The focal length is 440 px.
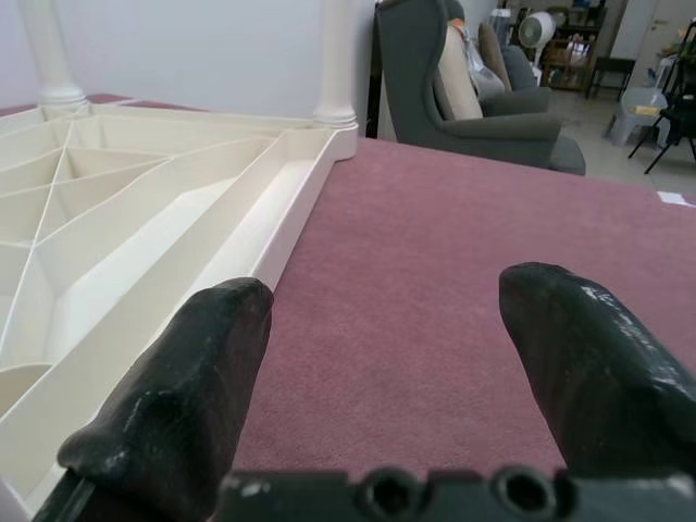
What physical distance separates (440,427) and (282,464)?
0.221ft

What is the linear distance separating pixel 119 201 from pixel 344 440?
220 mm

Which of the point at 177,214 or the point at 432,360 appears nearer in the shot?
the point at 432,360

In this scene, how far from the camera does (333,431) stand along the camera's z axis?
0.18 meters

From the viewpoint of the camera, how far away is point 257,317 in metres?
0.09

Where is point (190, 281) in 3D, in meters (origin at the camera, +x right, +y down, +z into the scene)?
(-0.089, 0.014, 0.246)

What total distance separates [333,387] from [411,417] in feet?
0.12

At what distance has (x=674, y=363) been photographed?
0.06m

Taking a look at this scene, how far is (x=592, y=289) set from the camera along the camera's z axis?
0.08 m

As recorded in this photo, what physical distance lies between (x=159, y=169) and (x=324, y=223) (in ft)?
0.44

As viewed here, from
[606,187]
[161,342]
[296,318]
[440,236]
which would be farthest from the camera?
[606,187]

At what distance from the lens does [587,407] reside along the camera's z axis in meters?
0.07

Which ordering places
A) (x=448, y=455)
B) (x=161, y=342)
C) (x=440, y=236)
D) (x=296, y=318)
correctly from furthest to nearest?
(x=440, y=236) > (x=296, y=318) > (x=448, y=455) > (x=161, y=342)

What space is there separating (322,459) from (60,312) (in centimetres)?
16.2

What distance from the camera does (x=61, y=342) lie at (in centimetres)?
21.2

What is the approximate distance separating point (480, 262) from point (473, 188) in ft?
0.52

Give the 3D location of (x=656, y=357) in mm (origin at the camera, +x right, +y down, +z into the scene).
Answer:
(44, 15, 63)

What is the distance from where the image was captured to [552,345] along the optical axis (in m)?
0.08

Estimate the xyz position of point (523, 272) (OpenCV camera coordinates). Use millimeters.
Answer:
(37, 4, 94)

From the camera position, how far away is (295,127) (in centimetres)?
45.1

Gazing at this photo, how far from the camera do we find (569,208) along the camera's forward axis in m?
0.42

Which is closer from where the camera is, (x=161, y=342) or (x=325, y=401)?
(x=161, y=342)

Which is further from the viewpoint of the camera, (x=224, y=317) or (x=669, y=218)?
(x=669, y=218)
